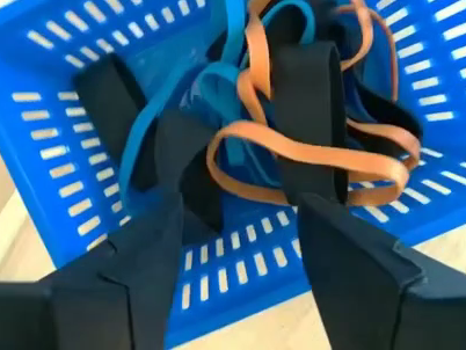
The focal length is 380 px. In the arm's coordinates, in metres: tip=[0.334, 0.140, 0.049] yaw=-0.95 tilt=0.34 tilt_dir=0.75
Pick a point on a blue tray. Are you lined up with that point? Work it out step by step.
Blue tray: pixel (38, 117)
Where the gripper would land: (234, 191)
Offset right in the image ~ -0.069 m
Offset up in the image ~ 0.029 m
Image right, in the arm's axes = (cos(yaw), sin(yaw)) = (cos(-0.95), sin(-0.95)) = (0.582, -0.813)
Image up, in the arm's axes = (-sin(yaw), cos(yaw)) = (0.813, 0.582)
Move = offset right * image right + offset up * image up = -0.069 * (0.582, -0.813) + 0.029 * (0.813, 0.582) = (-0.017, 0.073) m
Target = tip + move = (0.334, 0.140) + (-0.017, 0.073) = (0.317, 0.213) m
Distance to move = sqrt((-0.017)**2 + 0.073**2) = 0.075 m
Lined up (within 0.02 m)? 0.075 >= 0.02, so no
